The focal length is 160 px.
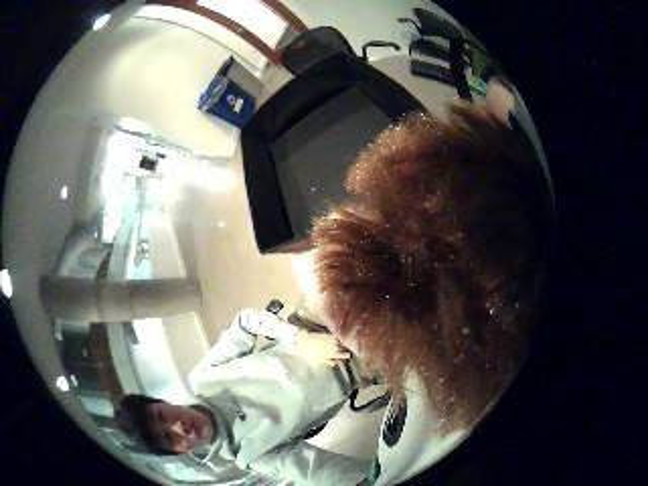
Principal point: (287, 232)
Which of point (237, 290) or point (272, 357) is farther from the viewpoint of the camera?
point (237, 290)

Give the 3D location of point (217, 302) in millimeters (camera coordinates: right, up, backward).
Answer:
(-1012, -1025, -2036)

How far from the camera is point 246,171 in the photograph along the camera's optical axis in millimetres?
354

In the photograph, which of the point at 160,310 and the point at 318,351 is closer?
the point at 318,351

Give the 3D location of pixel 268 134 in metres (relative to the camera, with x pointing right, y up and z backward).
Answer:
(-0.062, 0.315, -0.453)

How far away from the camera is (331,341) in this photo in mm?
439

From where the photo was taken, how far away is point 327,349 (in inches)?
16.84

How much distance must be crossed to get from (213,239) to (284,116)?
6.933 feet

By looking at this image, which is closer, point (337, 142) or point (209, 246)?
point (337, 142)

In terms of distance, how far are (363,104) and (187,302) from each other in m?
3.00

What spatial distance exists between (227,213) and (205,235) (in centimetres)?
72.2

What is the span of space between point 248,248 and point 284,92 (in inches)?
59.20

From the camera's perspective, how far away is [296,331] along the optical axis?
19.49 inches

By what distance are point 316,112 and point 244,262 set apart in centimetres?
158.5

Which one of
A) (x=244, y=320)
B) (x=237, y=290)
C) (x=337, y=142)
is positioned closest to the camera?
(x=337, y=142)

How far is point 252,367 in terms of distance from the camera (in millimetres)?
408

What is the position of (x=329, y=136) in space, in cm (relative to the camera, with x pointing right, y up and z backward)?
(11.0, 25.4, -36.9)

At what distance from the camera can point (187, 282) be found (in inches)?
91.91

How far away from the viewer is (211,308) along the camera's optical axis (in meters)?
2.16

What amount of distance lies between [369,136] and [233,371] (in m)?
0.78

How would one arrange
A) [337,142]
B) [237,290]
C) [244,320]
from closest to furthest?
[337,142]
[244,320]
[237,290]

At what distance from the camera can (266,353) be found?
486 mm

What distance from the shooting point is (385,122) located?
0.921 feet
